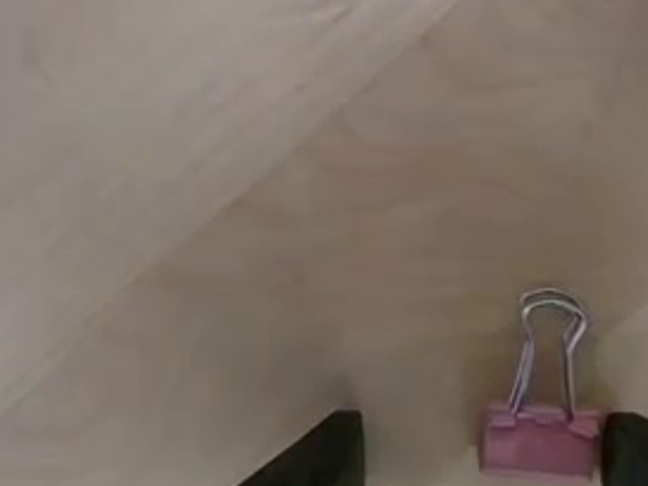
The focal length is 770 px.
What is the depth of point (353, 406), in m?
0.11
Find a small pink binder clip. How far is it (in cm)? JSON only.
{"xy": [539, 437], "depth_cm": 10.8}
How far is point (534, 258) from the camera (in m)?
0.10
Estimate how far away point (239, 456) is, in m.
0.11
